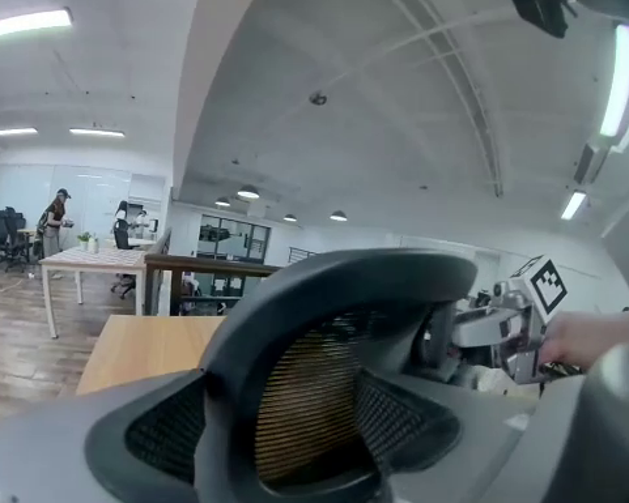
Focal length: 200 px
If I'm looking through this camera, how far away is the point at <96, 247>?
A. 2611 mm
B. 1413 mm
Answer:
B. 1413 mm
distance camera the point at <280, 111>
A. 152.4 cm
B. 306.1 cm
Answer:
B. 306.1 cm
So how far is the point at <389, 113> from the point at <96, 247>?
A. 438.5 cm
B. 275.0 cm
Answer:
A. 438.5 cm
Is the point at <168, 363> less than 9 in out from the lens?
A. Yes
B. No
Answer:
B. No
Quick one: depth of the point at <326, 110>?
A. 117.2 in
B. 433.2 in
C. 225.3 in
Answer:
A. 117.2 in
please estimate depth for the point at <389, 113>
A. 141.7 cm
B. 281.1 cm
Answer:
B. 281.1 cm
